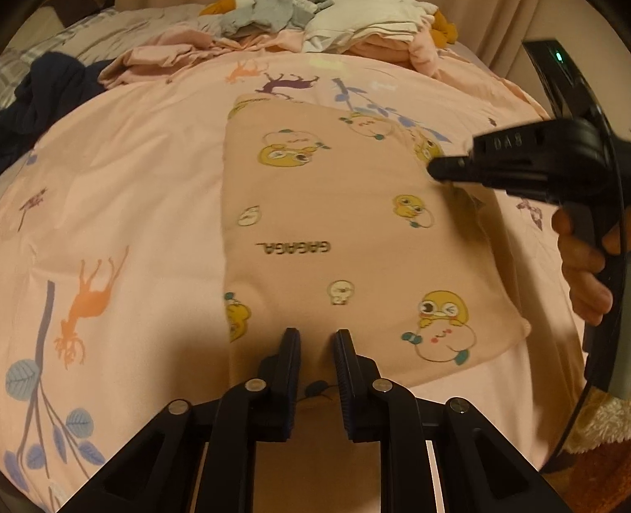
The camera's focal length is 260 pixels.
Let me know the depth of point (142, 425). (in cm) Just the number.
8.0
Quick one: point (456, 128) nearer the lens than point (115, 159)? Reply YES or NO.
NO
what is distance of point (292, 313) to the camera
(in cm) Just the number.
11.7
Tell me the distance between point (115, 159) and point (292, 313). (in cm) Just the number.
21.7
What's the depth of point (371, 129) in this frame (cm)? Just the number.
18.7
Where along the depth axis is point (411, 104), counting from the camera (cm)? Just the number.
31.6
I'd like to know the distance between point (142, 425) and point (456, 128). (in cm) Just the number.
45.5
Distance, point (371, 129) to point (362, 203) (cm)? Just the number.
8.3
